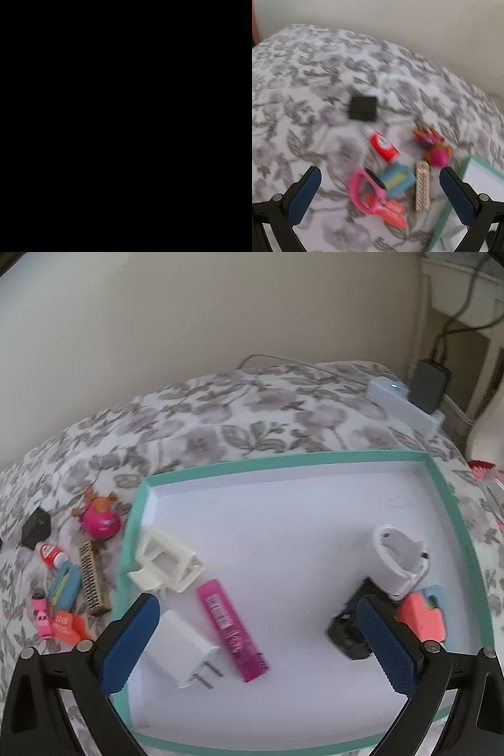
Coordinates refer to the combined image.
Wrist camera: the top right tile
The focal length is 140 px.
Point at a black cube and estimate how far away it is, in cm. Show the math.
Position in the image: (363, 108)
Endpoints: (347, 106), (377, 110)
Span in pixels = √((377 - 347)² + (110 - 106)²) = 30 px
True span ≈ 5.1 cm
Distance from the camera = focal length × true span / span in pixels = 140 × 5.1 / 30 = 23.8 cm
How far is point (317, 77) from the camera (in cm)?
29.9
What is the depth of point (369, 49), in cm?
37.7
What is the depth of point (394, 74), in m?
0.324
